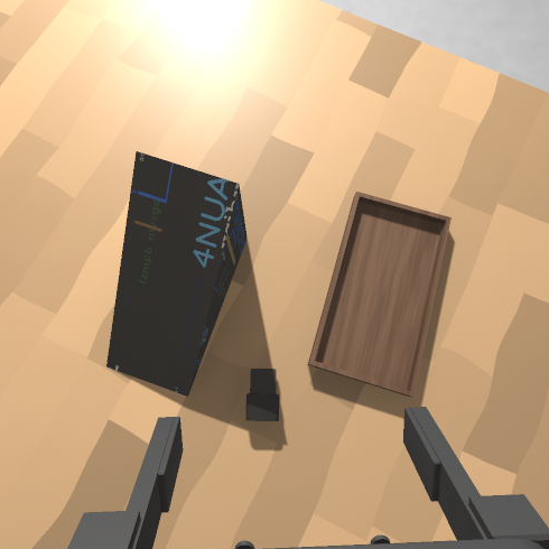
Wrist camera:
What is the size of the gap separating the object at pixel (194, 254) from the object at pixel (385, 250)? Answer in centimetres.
7
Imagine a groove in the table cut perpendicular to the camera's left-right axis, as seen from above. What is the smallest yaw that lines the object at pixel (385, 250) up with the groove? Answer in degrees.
14
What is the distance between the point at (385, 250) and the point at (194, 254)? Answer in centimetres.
16
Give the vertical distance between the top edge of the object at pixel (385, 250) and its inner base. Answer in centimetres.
1
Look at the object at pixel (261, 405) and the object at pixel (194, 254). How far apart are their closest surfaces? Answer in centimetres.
4
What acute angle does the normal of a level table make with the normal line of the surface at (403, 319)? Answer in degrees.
0
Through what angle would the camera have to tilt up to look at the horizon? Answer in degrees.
77
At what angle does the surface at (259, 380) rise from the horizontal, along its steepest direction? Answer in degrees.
0
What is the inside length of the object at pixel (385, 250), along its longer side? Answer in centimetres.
13
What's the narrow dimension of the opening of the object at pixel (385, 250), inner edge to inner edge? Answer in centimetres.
7
